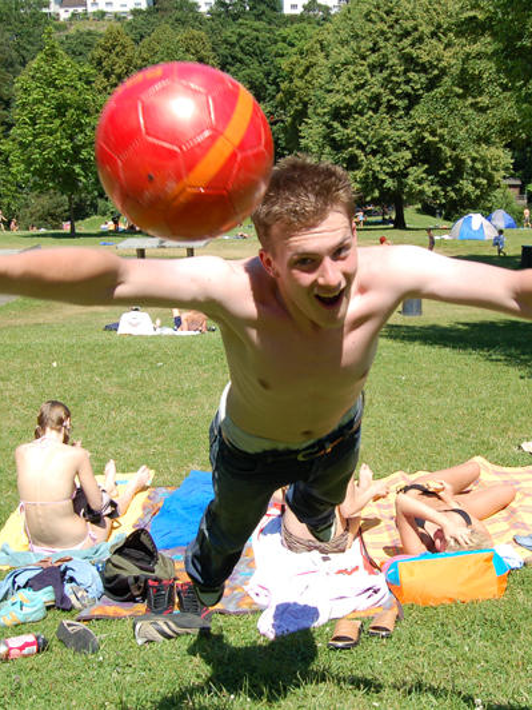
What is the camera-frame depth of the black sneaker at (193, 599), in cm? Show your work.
Edges: (190, 581), (190, 614)
Real span across the view ~ 24.6 cm
Apparent span = 614 - 581 = 33 px
Focal length ~ 770 px
Depth = focal length * real span / apparent span = 770 * 24.6 / 33 = 574.0 cm
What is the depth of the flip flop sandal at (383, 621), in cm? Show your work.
Edges: (368, 634), (398, 605)
Real span across the view ~ 28.9 cm
Apparent span = sqrt((398 - 368)**2 + (634 - 605)**2) = 42 px
Depth = focal length * real span / apparent span = 770 * 28.9 / 42 = 529.8 cm
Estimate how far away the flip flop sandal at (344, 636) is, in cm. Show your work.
Edges: (329, 638), (360, 638)
Real span across the view ~ 21.1 cm
Apparent span = 360 - 329 = 31 px
Depth = focal length * real span / apparent span = 770 * 21.1 / 31 = 524.1 cm
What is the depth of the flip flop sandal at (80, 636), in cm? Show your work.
Edges: (56, 630), (99, 644)
Real span across the view ~ 30.7 cm
Apparent span = sqrt((99 - 56)**2 + (644 - 630)**2) = 45 px
Depth = focal length * real span / apparent span = 770 * 30.7 / 45 = 525.3 cm
